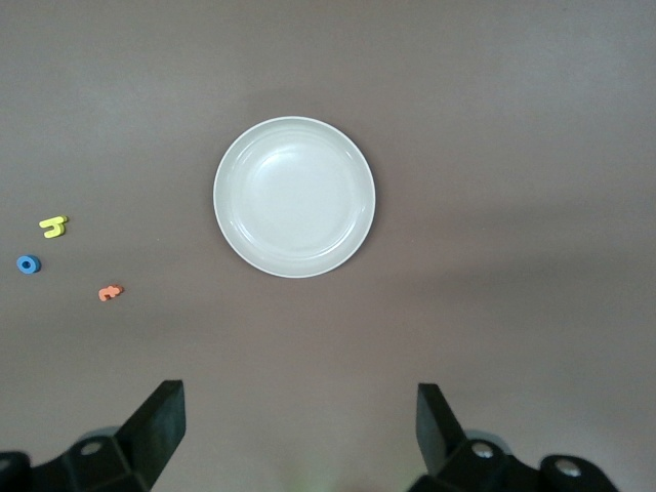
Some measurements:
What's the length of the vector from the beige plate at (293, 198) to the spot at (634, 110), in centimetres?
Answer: roughly 42.6 centimeters
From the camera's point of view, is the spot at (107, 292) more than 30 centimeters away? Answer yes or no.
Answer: yes
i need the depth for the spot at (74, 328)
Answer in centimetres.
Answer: roughly 56.4 centimeters
